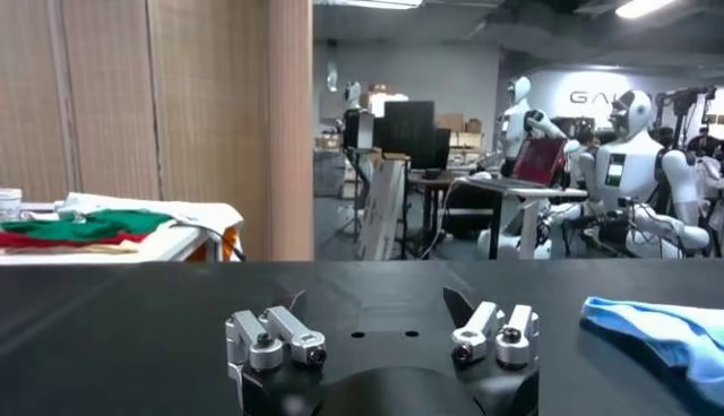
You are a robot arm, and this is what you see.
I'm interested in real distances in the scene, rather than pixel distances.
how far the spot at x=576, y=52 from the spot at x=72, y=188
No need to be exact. 25 ft
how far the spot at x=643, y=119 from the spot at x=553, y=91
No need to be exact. 19 ft
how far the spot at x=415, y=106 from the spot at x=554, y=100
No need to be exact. 19 ft
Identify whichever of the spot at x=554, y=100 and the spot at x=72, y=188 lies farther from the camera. The spot at x=554, y=100
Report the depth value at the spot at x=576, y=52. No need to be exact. 21 ft
